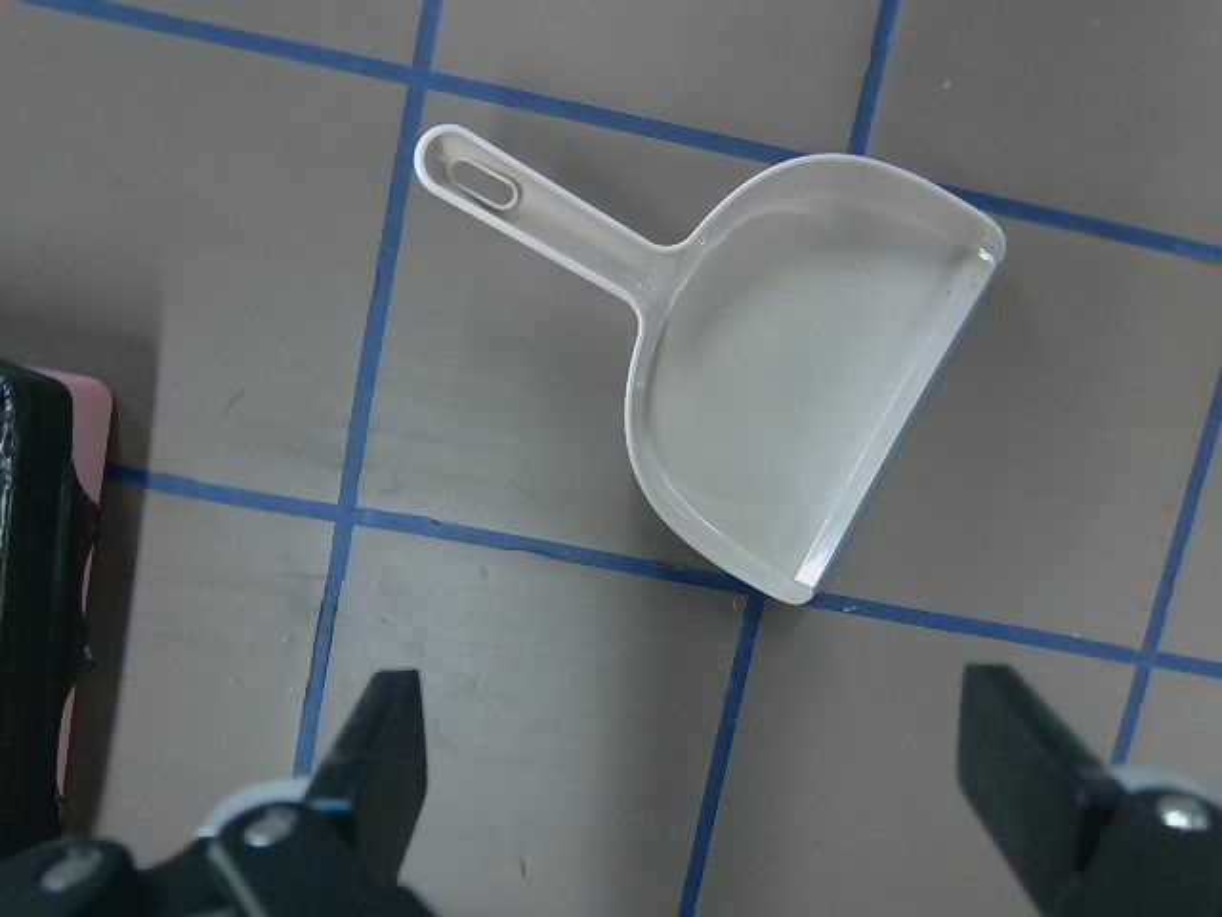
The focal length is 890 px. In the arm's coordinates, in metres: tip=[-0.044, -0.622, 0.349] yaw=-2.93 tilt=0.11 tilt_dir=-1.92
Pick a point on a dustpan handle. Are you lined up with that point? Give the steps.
Dustpan handle: at (464, 170)
Where the gripper would land: (627, 456)
Error right in the image ≈ -0.082 m
Error up in the image ≈ 0.153 m
Image right, in the arm's axes = (cos(yaw), sin(yaw)) = (cos(-2.93), sin(-2.93)) = (-0.978, -0.210)
Image up, in the arm's axes = (-sin(yaw), cos(yaw)) = (0.210, -0.978)
Move = error right × image right + error up × image up = -0.082 × (-0.978, -0.210) + 0.153 × (0.210, -0.978) = (0.112, -0.132) m
Target = tip + move = (-0.044, -0.622) + (0.112, -0.132) = (0.068, -0.754) m
Distance to move = √(0.112² + (-0.132)²) = 0.173 m
Lined up (within 0.02 m)? 0.173 ≥ 0.02, so no
